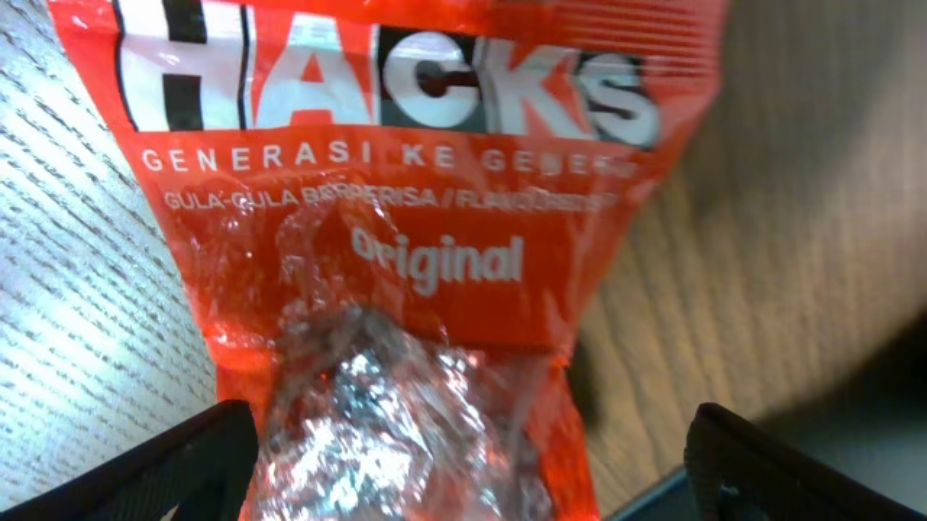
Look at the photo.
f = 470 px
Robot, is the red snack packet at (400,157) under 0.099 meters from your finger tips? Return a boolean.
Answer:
True
